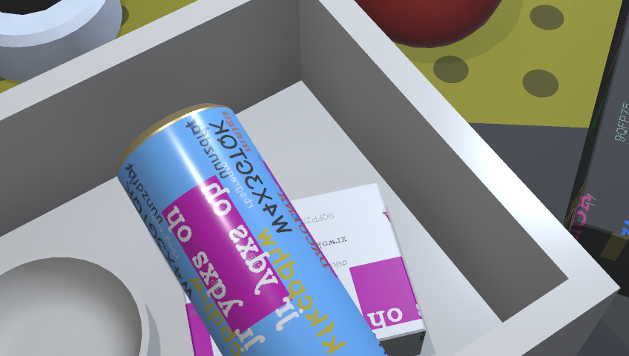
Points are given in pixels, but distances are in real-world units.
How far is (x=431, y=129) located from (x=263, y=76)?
111 millimetres

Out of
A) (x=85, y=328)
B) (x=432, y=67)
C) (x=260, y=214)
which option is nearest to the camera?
(x=260, y=214)

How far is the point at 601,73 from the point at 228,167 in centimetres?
22.4

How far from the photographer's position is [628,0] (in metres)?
0.442

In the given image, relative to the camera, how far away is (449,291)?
391 mm

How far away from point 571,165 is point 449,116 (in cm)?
10.5

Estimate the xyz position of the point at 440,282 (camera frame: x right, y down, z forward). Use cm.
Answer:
(5.5, 4.6, 39.3)

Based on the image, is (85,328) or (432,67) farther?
(432,67)

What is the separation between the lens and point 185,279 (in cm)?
33.5

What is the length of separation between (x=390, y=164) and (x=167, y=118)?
11.3 cm

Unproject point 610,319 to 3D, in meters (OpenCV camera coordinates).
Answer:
(0.127, 0.061, 0.387)

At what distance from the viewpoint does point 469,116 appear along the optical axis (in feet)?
1.461

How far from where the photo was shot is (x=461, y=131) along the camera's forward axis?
348 mm

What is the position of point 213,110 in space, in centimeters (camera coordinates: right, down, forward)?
(-3.9, -2.6, 34.5)

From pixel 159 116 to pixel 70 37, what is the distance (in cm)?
6.9

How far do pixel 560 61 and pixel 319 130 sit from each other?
0.436 ft

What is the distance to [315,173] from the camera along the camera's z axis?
1.390 ft

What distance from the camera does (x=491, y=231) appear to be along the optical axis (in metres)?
0.350

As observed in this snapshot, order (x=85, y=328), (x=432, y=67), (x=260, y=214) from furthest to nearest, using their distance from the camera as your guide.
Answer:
(x=432, y=67) → (x=85, y=328) → (x=260, y=214)

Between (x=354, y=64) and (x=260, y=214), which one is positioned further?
(x=354, y=64)

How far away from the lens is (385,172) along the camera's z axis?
1.364 ft

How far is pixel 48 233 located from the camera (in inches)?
16.04
